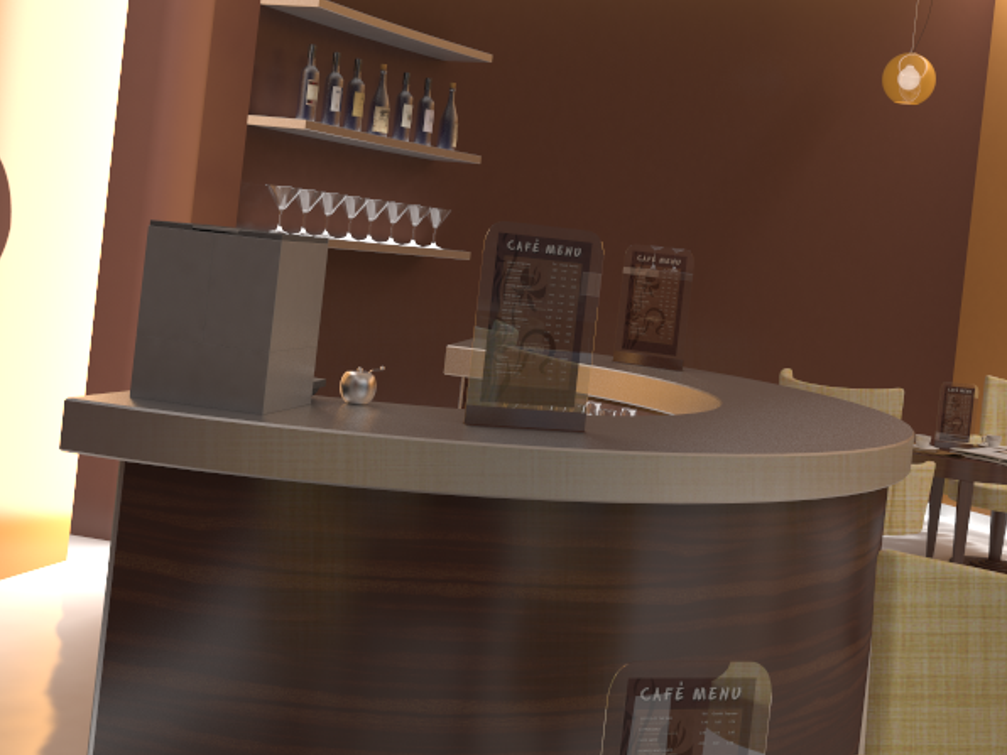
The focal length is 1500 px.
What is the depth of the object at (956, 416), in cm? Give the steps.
Opposite edges: (956, 385), (948, 449)
Physical span ≈ 32.7 cm
Apparent span = √((956 − 948)² + (449 − 385)²) = 64 px
Depth = focal length × physical span / apparent span = 1500 × 32.7 / 64 = 766.4 cm
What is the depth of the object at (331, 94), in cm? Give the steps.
Opposite edges: (336, 52), (330, 126)
Physical span ≈ 28.6 cm
Apparent span = √((336 − 330)² + (126 − 52)²) = 74 px
Depth = focal length × physical span / apparent span = 1500 × 28.6 / 74 = 579.7 cm
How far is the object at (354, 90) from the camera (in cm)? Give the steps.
Opposite edges: (358, 58), (348, 129)
Physical span ≈ 28.4 cm
Apparent span = √((358 − 348)² + (129 − 58)²) = 72 px
Depth = focal length × physical span / apparent span = 1500 × 28.4 / 72 = 591.7 cm
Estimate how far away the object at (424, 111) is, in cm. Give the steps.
Opposite edges: (428, 78), (422, 145)
Physical span ≈ 28.7 cm
Apparent span = √((428 − 422)² + (145 − 78)²) = 67 px
Depth = focal length × physical span / apparent span = 1500 × 28.7 / 67 = 642.5 cm
